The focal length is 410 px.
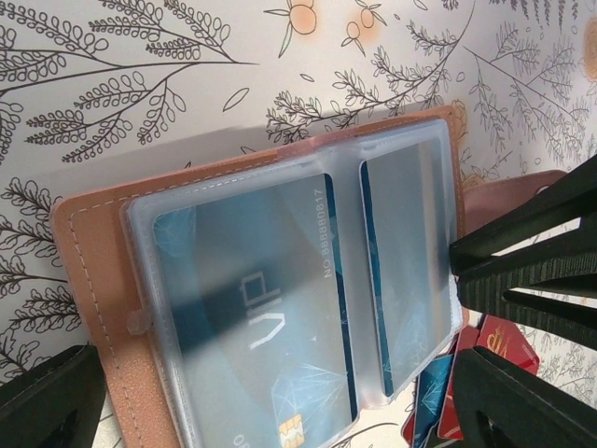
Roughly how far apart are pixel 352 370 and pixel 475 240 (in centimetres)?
7.7

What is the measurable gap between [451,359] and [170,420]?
14.4cm

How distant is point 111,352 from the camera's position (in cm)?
9.1

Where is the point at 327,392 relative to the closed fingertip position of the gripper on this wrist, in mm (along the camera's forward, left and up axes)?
(35, -14, -20)

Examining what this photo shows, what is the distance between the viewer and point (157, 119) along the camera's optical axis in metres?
0.101

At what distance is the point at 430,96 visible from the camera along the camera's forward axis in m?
0.172

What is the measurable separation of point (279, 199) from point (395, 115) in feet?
0.245

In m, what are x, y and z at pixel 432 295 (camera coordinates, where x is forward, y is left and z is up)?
(0.167, -0.054, -0.029)

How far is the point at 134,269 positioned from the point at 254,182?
36 millimetres

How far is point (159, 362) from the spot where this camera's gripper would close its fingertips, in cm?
3.0

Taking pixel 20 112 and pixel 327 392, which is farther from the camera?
pixel 327 392

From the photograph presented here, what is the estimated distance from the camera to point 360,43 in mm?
143

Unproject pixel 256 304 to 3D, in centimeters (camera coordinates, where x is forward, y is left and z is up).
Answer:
(10.8, 1.2, -2.2)

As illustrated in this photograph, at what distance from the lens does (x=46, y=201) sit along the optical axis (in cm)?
8.6

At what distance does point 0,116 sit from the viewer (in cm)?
8.0

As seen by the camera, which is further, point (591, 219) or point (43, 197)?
point (591, 219)

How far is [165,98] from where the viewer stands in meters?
0.101

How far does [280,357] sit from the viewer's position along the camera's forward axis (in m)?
0.116

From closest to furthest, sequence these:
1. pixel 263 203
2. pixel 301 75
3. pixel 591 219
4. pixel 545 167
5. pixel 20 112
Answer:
1. pixel 20 112
2. pixel 263 203
3. pixel 301 75
4. pixel 591 219
5. pixel 545 167

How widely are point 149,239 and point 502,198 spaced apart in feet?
0.531

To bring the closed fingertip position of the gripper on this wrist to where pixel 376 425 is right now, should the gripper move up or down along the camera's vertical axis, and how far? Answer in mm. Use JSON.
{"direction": "down", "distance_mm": 49}

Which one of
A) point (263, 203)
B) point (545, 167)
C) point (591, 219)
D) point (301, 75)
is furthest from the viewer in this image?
point (545, 167)

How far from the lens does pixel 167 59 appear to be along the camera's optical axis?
0.331ft

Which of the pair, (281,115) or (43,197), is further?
(281,115)

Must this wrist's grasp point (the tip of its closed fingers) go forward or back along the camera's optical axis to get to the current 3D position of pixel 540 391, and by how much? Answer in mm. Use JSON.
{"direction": "back", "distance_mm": 26}

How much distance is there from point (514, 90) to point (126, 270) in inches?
8.38

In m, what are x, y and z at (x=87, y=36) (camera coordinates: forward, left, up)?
(0.089, 0.048, 0.043)
